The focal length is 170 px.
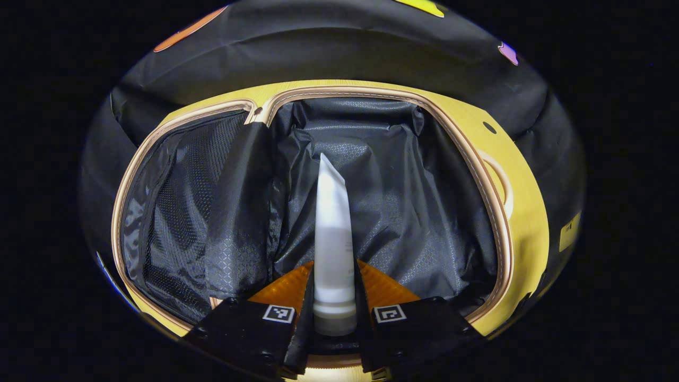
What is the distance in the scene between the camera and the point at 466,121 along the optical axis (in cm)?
29.8

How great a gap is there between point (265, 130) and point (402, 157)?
167 millimetres

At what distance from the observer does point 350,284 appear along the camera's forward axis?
0.335 ft

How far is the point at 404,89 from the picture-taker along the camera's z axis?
0.321m

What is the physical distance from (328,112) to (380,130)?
0.078m

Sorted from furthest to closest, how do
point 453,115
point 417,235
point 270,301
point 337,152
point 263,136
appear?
point 453,115 → point 337,152 → point 417,235 → point 263,136 → point 270,301

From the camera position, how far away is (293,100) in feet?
0.539

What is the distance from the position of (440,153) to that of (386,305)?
0.622 ft

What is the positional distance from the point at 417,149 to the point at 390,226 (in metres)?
0.128

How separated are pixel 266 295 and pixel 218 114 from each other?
0.241 meters

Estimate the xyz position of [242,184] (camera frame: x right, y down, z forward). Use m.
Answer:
(-0.073, -0.007, 0.112)

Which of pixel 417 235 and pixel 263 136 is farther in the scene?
pixel 417 235

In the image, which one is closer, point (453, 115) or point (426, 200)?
point (426, 200)

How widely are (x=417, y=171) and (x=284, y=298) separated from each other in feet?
0.675

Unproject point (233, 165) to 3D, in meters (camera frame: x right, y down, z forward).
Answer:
(-0.085, -0.026, 0.115)

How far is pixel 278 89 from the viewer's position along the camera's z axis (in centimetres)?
28.1

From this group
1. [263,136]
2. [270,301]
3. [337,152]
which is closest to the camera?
[270,301]

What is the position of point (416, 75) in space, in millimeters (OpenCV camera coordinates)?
(197, -343, 291)

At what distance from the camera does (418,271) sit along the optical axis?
0.147 metres

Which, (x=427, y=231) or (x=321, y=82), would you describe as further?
(x=321, y=82)

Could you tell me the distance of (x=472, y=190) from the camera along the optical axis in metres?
0.133

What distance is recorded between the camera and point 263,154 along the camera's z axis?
0.466 ft

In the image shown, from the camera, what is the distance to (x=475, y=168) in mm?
127
